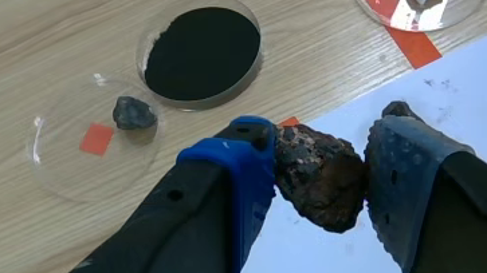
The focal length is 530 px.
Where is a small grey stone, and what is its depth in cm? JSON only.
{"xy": [133, 114], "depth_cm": 33.9}
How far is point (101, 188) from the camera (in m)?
0.340
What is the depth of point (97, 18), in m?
0.408
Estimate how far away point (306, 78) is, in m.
0.352
